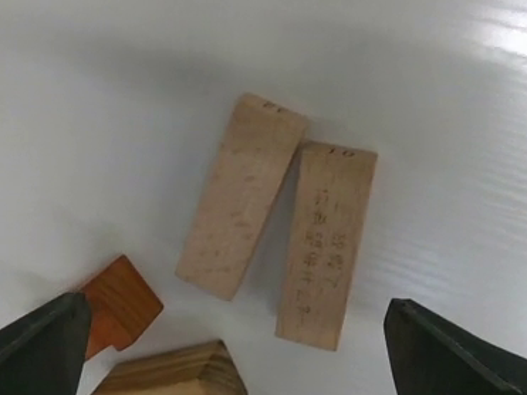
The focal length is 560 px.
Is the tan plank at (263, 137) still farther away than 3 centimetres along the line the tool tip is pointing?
yep
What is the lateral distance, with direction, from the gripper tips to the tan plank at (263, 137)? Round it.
right 1 centimetre
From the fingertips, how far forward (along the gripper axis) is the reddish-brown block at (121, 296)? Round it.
~5 centimetres
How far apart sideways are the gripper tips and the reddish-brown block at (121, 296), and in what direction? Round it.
left 5 centimetres
